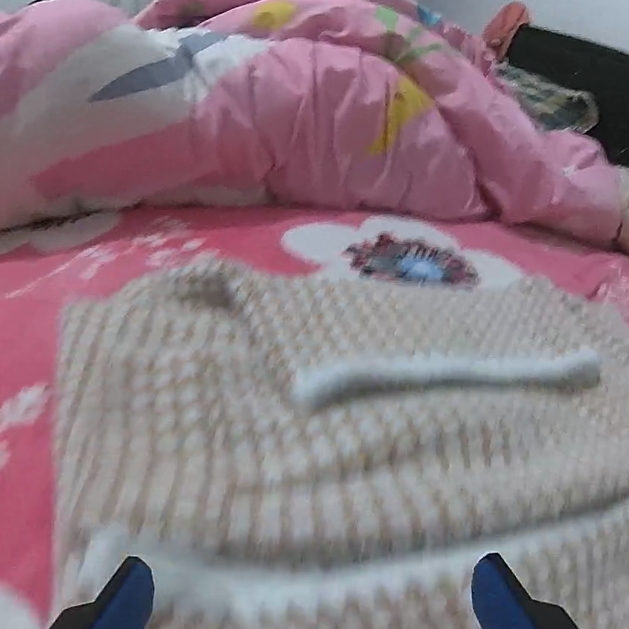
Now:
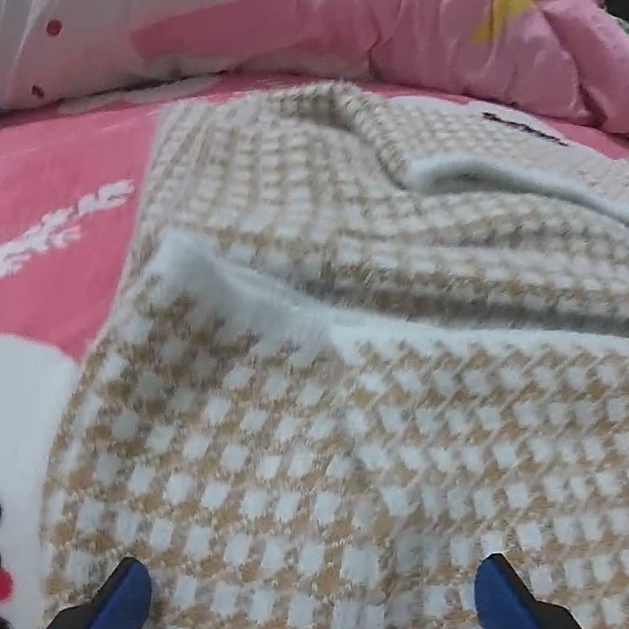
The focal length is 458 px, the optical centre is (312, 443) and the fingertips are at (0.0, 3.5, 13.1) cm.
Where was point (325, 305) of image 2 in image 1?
[224, 571]
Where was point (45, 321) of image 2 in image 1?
out of view
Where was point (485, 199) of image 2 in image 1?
[365, 414]
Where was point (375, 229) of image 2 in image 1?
[263, 476]
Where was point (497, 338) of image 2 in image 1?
[371, 580]
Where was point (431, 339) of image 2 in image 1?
[314, 593]
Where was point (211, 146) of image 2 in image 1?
[111, 386]
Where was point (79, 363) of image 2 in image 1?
[36, 610]
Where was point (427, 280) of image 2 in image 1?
[308, 540]
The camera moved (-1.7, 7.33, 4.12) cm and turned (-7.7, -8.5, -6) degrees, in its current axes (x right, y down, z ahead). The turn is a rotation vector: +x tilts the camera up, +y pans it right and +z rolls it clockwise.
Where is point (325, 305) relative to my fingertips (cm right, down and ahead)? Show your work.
Same point in image 1: (224, 571)
Lens distortion: small
Corrected for the turn = (224, 571) rotated by (7.7, 8.5, 6) degrees = (285, 499)
Shift in y = 499 - 305 = 194 px
Pixels from centre = 499 - 443 = 56 px
Depth = (focal length * move down - pixels from centre * move ahead) / shift = (458 * 7.33 - 56 * 4.12) / 194 = (3357.14 - 230.72) / 194 = 3126.42 / 194 = 16.1 cm
Right of the camera ≈ 0.5 cm
Down from the camera ≈ -5.0 cm
From the fingertips = (right, down, depth) - fingertips = (0.5, -5.0, 16.1) - (0.0, 3.5, 13.1) = (0.5, -8.5, 3.0) cm
Would the fingertips close on that exact spot? no
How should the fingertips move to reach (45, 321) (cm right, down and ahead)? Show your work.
Same point in image 1: out of view, so can't triangulate
Estimated depth ≈ 17.2 cm
Right of the camera ≈ -11.8 cm
Down from the camera ≈ -5.4 cm
From the fingertips = (right, down, depth) - fingertips = (-11.8, -5.4, 17.2) - (0.0, 3.5, 13.1) = (-11.8, -8.9, 4.1) cm
Would the fingertips close on that exact spot? no
